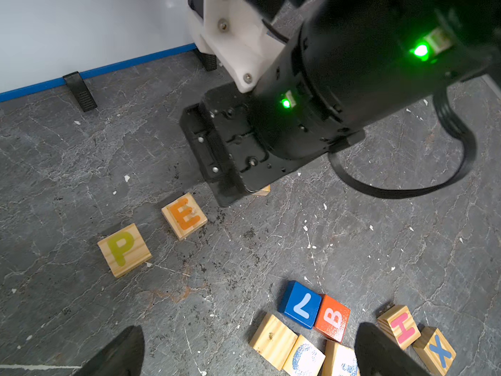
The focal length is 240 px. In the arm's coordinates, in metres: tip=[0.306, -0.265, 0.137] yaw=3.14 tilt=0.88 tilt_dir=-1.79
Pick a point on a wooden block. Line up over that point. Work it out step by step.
Wooden block: at (125, 251)
Where the gripper would land: (214, 323)
Gap right in the picture ~ -0.074 m
Gap up in the picture ~ 0.051 m
Picture right, in the arm's axes = (cos(yaw), sin(yaw)) = (cos(3.14), sin(3.14)) = (-1.000, 0.002)
Picture up, in the arm's axes = (-sin(yaw), cos(yaw)) = (-0.002, -1.000)
Move = gap right * picture right + gap up * picture up = -0.074 * (-1.000, 0.002) + 0.051 * (-0.002, -1.000) = (0.074, -0.051) m
New position = tip + move = (0.306, -0.265) + (0.074, -0.051) = (0.380, -0.316) m
Distance to move = sqrt(0.074**2 + (-0.051)**2) = 0.090 m
Lined up before moving (within 0.02 m)? 0.090 >= 0.02, so no
